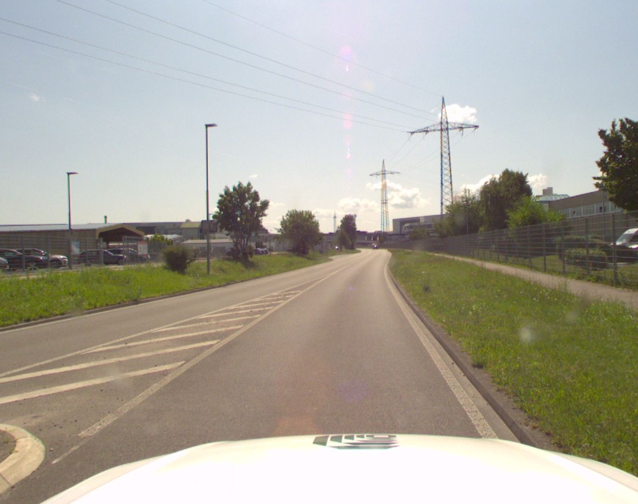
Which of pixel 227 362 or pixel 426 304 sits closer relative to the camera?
pixel 227 362

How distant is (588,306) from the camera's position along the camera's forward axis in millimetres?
9343

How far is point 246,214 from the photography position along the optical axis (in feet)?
139

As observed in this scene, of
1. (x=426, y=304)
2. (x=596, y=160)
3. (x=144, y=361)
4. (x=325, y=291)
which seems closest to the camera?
(x=144, y=361)

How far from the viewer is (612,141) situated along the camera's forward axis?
28016 millimetres

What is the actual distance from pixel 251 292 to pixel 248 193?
25.0 metres

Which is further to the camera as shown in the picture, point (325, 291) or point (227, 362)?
point (325, 291)

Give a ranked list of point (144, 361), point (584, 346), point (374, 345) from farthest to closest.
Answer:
point (374, 345) → point (144, 361) → point (584, 346)

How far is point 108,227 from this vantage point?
6391 cm

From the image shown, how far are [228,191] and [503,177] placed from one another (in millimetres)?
30392

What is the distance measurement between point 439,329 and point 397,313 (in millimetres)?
2895

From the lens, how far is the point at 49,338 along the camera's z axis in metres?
9.52

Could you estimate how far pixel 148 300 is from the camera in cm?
1621

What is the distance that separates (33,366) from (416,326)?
613cm

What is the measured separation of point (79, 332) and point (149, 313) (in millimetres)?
3060

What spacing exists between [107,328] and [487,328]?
7.52m

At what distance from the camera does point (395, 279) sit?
21.1 m

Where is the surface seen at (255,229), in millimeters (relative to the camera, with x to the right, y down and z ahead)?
(-5254, -1886, 43379)

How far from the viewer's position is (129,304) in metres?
15.1

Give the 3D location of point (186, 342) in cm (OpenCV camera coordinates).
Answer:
(-220, 149, 870)

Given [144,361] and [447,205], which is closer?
[144,361]

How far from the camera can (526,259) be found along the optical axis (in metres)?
24.4

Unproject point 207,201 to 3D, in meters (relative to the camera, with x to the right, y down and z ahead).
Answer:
(-5.95, -2.69, 27.64)
